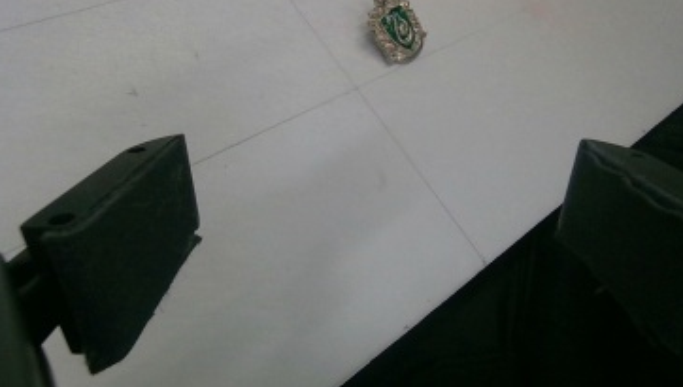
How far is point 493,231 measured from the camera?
7.82 inches

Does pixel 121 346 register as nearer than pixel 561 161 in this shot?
Yes

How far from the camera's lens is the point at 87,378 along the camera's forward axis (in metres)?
0.14

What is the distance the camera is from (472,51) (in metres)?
0.24

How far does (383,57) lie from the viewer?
22.3 centimetres

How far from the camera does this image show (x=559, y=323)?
0.620 ft

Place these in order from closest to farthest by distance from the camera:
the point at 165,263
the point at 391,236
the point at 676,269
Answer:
the point at 676,269 < the point at 165,263 < the point at 391,236

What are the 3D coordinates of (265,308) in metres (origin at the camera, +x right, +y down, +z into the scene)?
(-0.030, 0.045, 0.160)

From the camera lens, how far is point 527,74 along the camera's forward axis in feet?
0.80

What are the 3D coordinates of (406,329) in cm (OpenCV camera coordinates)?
(2.7, 5.7, 17.0)

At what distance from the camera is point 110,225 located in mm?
68

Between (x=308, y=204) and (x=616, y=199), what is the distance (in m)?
0.12

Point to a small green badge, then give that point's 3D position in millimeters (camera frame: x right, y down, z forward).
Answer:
[399,29], at (31, -88, 219)

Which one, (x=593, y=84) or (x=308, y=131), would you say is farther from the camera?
(x=593, y=84)

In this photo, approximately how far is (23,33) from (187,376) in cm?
16.1

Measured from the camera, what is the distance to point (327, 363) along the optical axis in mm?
158

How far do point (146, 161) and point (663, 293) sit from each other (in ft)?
0.31

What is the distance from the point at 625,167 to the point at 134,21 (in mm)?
207
